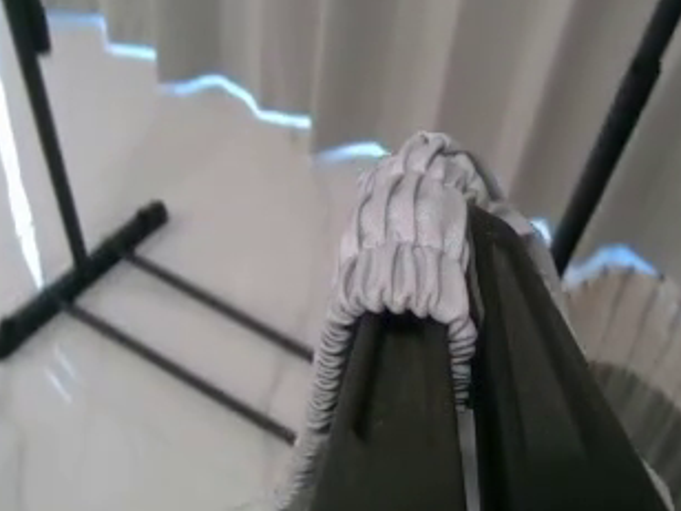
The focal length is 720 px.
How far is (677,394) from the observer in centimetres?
84.6

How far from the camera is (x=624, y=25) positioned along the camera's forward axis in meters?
1.117

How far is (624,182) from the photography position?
1261 mm

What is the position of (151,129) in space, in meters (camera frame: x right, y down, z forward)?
(-0.409, -0.274, 1.586)

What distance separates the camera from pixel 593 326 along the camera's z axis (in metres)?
0.856

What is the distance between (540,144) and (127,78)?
0.972 metres

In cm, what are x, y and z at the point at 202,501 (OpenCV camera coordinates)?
(-19.8, 35.4, 105.1)

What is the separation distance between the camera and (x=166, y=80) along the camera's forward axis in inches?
65.96

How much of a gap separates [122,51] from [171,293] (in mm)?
761

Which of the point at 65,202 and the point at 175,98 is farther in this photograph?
the point at 175,98

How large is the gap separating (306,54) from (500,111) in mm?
434

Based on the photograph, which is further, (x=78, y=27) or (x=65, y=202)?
(x=78, y=27)

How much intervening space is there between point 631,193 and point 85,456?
101.6 cm

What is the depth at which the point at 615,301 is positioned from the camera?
846 millimetres

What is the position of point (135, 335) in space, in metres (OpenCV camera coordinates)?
(-0.342, 0.134, 1.230)

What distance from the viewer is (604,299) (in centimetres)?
83.5

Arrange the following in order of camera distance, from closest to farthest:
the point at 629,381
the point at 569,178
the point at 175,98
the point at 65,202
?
the point at 629,381 → the point at 65,202 → the point at 569,178 → the point at 175,98

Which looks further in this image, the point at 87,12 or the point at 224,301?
the point at 87,12

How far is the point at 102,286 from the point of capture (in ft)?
4.235

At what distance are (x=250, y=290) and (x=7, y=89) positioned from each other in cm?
78.1

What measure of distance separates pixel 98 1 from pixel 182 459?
47.32 inches

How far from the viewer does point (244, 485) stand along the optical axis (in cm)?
106.9

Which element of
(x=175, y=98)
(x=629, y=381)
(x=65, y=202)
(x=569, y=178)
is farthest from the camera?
(x=175, y=98)
